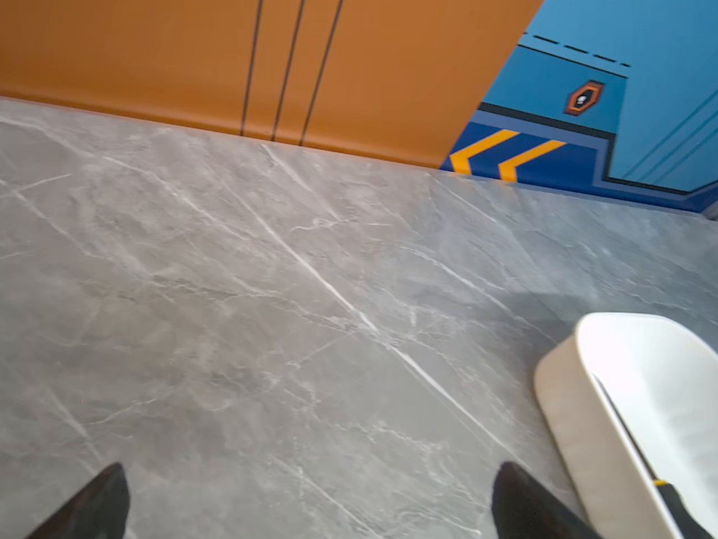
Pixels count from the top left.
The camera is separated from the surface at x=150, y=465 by 21.2 centimeters.
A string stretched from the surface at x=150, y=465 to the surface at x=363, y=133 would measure 40.3 centimeters.
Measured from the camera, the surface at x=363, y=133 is 48.2 centimeters away.
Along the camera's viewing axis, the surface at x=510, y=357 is 36.9 centimeters out.
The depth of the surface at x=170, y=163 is 35.1 centimeters.
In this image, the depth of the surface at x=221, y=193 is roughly 35.4 centimeters.
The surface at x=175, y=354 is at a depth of 25.3 centimeters.
